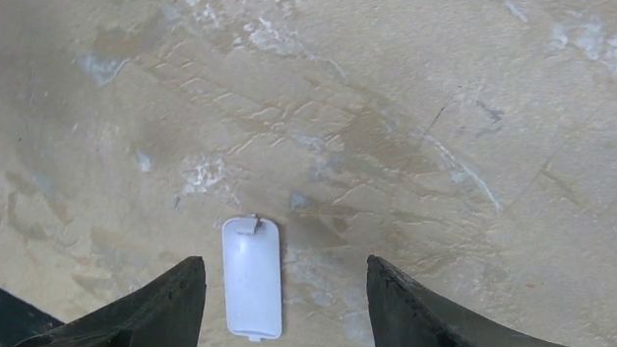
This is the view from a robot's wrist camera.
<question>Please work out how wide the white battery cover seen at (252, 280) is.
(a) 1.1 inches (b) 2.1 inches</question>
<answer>a</answer>
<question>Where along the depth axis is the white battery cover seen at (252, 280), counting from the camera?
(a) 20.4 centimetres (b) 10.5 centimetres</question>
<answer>a</answer>
